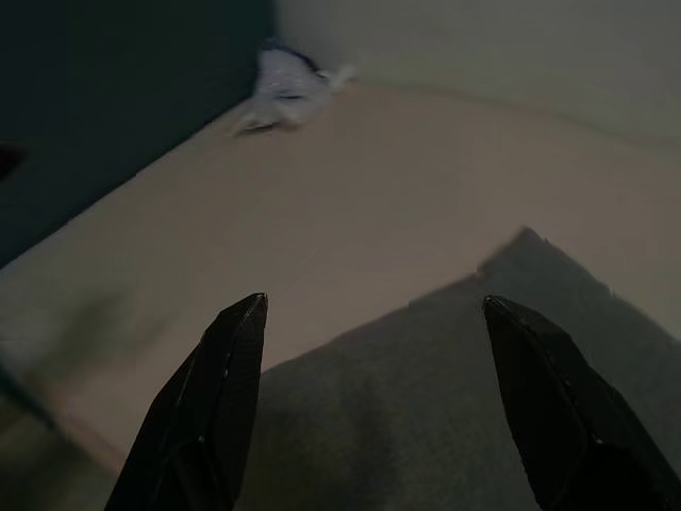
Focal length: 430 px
For the log: distance between the pillow near (x=426, y=395) and the spot at pixel (x=335, y=43)? Measure in inches.
About 30.4 in
For the log: distance between the spot at pixel (x=112, y=372) and the spot at pixel (x=559, y=341)? Measure in inches.
About 18.9 in
For the log: distance between the spot at pixel (x=337, y=17) and the spot at pixel (x=609, y=330)? Measure in inches.
About 29.4 in
For the log: distance between the spot at pixel (x=428, y=408) and the spot at pixel (x=301, y=80)? Measure in inches.
About 28.7 in
The pillow near (x=426, y=395) and the spot at pixel (x=559, y=341): which is further from the camera?
The pillow near (x=426, y=395)
Distance from camera: which is greater, the spot at pixel (x=428, y=408) or the spot at pixel (x=112, y=372)?
The spot at pixel (x=112, y=372)
